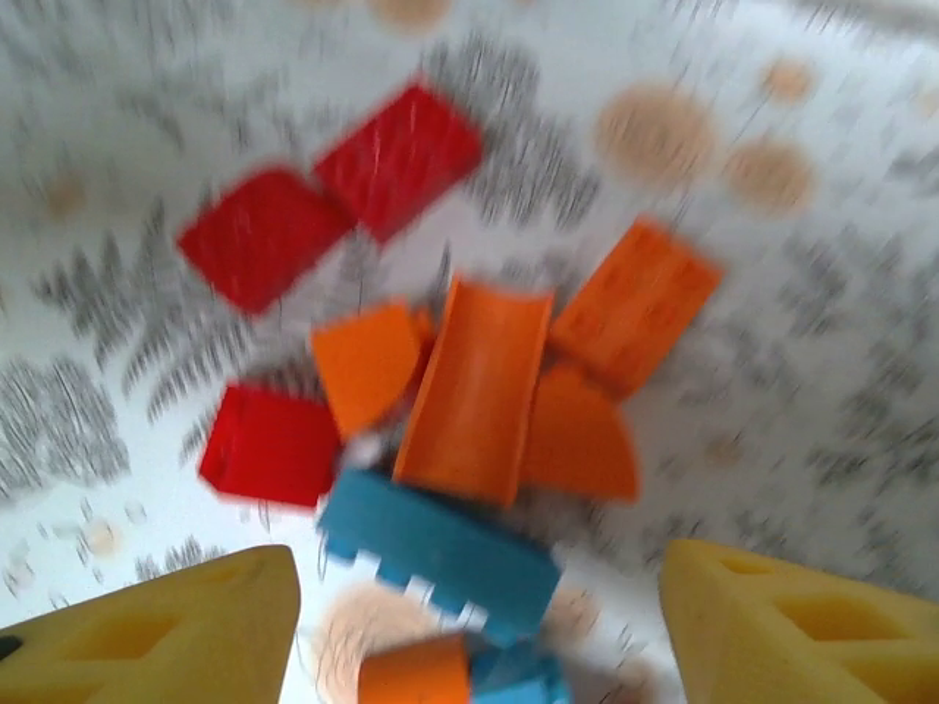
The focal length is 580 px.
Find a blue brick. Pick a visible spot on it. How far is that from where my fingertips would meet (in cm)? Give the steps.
Where the fingertips would meet: at (481, 569), depth ≈ 9.3 cm
Blue brick: at (471, 558), depth ≈ 14.8 cm
Forward = object depth - fingertip depth = 14.8 - 9.3 = 5.5 cm
Right of the fingertips ≈ -0.2 cm
Down from the fingertips ≈ 1.8 cm
Distance = √(forward² + right² + down²) = √(5.5² + (-0.2)² + 1.8²) = 5.8 cm
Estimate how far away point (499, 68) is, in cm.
21.0
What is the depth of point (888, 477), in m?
0.18
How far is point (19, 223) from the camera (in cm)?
20.3
